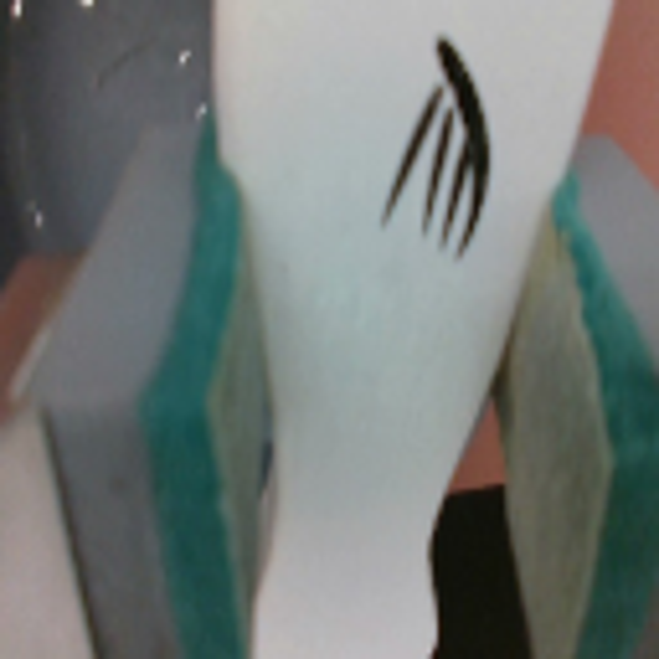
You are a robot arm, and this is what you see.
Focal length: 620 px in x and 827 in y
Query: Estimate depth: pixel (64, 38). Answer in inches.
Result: Maybe 7.6 inches.
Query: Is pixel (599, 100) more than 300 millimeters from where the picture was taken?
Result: nope
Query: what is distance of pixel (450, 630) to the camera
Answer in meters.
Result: Around 0.225 meters.
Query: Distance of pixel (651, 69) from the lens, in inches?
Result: Estimated at 5.6 inches.
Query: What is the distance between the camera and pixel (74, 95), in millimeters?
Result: Roughly 196 millimeters.
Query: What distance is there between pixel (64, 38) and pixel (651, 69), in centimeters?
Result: approx 16.3 centimeters
